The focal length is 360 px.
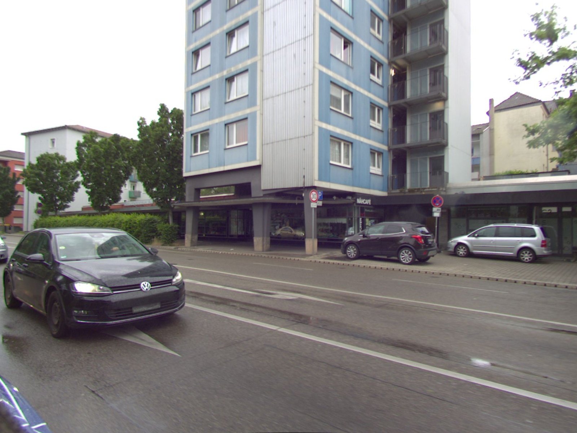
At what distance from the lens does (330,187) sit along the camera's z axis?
1819 centimetres

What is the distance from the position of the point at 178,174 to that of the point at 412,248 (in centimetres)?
1820

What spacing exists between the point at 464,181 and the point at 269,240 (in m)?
13.7

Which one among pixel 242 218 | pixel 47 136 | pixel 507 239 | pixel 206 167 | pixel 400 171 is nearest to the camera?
pixel 507 239

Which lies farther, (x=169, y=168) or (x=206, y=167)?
(x=169, y=168)

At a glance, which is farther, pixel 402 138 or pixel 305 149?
pixel 402 138

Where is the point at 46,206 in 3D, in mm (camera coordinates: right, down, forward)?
(-35746, -1422, 53887)

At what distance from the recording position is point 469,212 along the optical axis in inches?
924

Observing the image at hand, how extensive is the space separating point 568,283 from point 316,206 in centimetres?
1005

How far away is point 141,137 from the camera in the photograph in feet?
85.8

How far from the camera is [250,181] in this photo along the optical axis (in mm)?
20430

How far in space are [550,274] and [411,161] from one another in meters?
12.4

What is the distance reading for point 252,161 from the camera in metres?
20.0

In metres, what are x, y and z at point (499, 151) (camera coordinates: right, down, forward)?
(26.04, -7.86, 43.87)

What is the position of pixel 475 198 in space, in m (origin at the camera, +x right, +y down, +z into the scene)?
(9.42, -0.87, 17.98)

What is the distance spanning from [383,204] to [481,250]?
19.6ft

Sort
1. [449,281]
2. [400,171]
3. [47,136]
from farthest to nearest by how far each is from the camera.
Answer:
[47,136] > [400,171] > [449,281]

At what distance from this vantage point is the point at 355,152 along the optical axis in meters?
20.0

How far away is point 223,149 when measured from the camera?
71.3 ft

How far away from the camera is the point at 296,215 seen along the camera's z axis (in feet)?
76.0

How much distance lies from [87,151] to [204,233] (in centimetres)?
1496

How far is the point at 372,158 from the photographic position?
22095 millimetres

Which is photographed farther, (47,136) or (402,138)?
(47,136)
